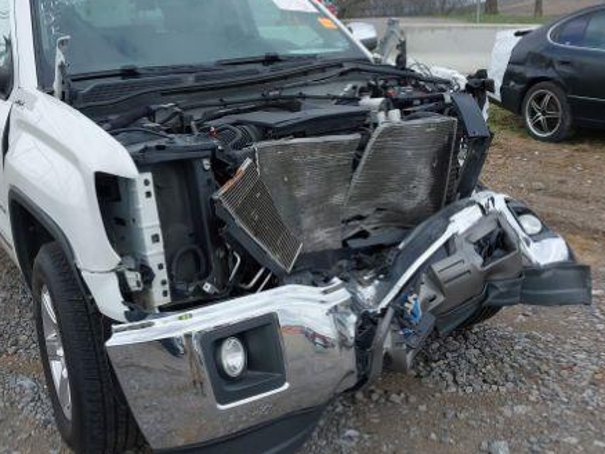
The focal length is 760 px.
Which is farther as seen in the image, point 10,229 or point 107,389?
point 10,229

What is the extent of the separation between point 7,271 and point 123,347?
305 cm

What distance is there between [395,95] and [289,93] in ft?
1.62

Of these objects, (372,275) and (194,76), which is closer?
(372,275)

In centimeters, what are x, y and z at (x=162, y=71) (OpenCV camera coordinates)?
(-65, -73, 351)

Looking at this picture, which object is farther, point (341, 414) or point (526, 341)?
point (526, 341)

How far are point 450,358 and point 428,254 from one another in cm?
111

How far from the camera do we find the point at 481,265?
2955 mm

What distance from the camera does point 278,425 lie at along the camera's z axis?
2.53 m

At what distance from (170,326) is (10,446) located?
1317 mm

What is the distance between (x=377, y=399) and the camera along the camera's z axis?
3.40m

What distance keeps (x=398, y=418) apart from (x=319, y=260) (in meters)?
0.87

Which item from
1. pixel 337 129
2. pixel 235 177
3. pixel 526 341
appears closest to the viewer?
pixel 235 177

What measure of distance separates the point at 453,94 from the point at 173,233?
146 centimetres

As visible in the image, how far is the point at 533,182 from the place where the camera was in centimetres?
687

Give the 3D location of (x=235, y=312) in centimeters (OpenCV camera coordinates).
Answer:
(-21, 26, 232)

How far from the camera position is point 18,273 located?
15.9 feet

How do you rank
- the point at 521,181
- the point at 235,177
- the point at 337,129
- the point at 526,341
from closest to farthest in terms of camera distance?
the point at 235,177
the point at 337,129
the point at 526,341
the point at 521,181

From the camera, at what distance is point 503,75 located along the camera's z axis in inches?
346

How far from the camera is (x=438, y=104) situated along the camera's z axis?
3.33 m

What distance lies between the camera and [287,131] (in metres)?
2.81

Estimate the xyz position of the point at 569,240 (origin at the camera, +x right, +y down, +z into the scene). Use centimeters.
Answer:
(186, 10, 544)

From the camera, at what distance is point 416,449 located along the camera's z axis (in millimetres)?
3077
